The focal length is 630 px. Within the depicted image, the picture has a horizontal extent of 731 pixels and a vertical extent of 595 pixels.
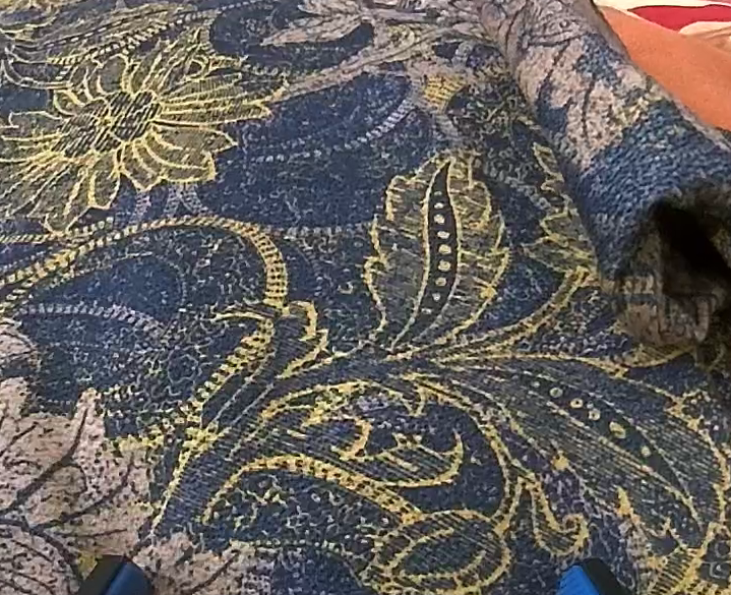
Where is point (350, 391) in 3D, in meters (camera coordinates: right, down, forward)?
(-0.003, 0.019, 0.125)

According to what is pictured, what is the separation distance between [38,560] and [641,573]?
0.11 metres

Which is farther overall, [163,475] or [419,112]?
[419,112]

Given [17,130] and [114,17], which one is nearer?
[17,130]

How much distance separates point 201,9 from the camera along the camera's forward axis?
213 mm

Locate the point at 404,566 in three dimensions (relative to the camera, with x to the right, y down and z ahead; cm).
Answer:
(0.7, 4.6, 10.1)

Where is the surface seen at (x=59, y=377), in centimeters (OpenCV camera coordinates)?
(-6.8, 1.6, 12.6)

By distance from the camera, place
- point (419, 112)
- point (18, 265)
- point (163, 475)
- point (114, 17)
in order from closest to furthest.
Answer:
point (163, 475) → point (18, 265) → point (419, 112) → point (114, 17)

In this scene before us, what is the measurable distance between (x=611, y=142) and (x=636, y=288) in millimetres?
31

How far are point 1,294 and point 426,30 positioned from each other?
0.509 ft

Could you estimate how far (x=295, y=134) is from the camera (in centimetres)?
17.1

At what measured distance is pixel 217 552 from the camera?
0.10 metres

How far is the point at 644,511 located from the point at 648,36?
0.800 feet

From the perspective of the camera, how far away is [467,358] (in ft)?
0.43

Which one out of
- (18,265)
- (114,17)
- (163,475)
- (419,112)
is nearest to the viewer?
(163,475)

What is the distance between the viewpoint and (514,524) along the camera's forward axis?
0.11 m

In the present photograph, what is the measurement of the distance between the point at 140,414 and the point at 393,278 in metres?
0.06

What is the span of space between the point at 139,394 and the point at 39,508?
0.03 m

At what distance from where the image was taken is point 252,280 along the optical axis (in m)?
0.14

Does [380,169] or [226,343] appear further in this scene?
[380,169]

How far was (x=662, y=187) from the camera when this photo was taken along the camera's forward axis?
111mm

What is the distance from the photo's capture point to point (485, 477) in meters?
0.11

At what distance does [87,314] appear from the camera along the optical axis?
0.14m
